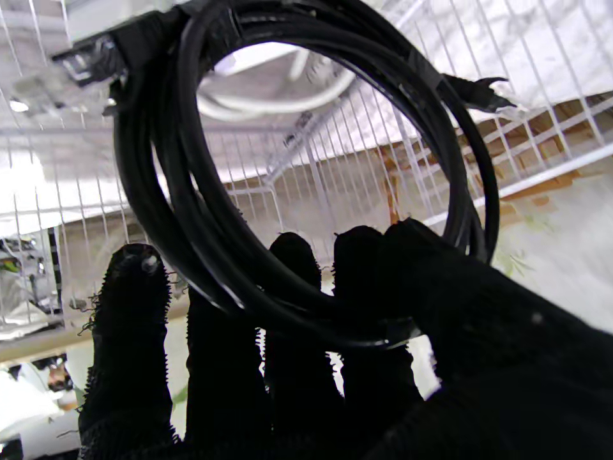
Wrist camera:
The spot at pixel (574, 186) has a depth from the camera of 763 millimeters.
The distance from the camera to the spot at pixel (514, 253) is 707 millimeters.
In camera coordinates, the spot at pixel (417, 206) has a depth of 756 millimeters.
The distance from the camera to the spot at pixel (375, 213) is 753 millimeters.
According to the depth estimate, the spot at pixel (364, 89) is 367 millimeters from the camera.
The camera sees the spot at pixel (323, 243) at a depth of 731 millimeters.
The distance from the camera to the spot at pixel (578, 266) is 697 millimeters.
